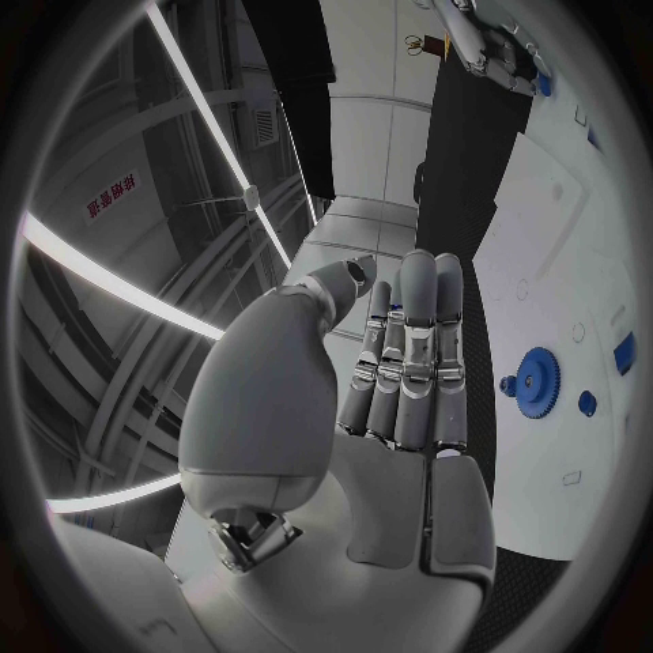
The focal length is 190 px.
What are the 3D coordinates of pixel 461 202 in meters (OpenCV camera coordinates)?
(0.327, -0.245, 0.350)

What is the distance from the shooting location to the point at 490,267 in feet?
0.741

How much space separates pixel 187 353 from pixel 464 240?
2236 mm

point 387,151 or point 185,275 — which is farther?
point 185,275

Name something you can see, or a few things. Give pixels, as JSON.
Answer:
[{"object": "gear", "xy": [538, 382]}]

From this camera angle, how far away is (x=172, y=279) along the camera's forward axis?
5.345 feet

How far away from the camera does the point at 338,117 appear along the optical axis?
1.158m

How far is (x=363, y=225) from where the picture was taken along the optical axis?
6.659 feet

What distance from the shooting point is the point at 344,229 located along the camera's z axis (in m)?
2.023

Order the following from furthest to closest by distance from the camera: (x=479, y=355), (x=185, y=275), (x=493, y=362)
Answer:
(x=185, y=275)
(x=479, y=355)
(x=493, y=362)

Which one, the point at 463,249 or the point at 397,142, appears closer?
the point at 463,249

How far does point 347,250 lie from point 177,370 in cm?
203.9

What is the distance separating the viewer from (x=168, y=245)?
1.545 m

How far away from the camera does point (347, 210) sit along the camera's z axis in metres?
2.167

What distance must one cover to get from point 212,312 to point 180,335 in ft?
1.444

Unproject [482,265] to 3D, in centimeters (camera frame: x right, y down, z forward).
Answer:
(26.7, -8.4, 25.2)

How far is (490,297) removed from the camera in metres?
0.220

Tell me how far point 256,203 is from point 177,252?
1.118m
